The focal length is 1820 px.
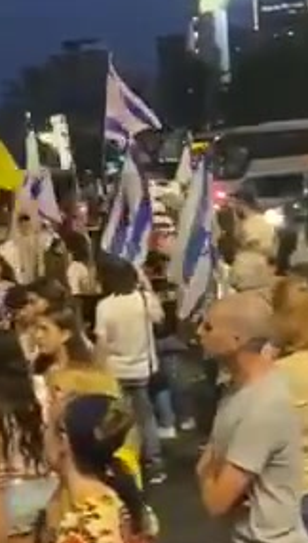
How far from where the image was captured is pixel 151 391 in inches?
524

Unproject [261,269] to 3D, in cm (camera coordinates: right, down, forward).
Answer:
(71, -1, 1210)

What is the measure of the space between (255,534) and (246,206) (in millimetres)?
13976

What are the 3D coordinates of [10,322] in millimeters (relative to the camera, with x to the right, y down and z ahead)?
(-728, 260, 9259)

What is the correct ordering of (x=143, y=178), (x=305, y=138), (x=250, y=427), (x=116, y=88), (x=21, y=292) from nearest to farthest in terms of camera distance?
1. (x=250, y=427)
2. (x=21, y=292)
3. (x=143, y=178)
4. (x=116, y=88)
5. (x=305, y=138)

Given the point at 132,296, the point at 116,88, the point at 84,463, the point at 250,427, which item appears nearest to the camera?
the point at 84,463

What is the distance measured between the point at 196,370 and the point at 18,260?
1.65 meters

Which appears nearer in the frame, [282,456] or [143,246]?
[282,456]

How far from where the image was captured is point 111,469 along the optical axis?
491 centimetres

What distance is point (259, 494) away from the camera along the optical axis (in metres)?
5.96

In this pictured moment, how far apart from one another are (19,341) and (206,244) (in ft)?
17.1

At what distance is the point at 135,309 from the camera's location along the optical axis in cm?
1163

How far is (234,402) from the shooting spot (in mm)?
5946

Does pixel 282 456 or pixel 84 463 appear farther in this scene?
pixel 282 456

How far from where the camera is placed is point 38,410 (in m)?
6.62

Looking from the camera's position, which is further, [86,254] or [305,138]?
[305,138]

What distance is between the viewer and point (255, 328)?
605 centimetres

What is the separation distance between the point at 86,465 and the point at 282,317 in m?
2.48

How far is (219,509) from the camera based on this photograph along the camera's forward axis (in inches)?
234

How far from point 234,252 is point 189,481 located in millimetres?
3355

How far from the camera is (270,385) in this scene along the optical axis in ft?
19.6

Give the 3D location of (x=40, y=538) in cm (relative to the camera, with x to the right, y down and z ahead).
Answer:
(-32, 75, 520)

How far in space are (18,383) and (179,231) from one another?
6323mm
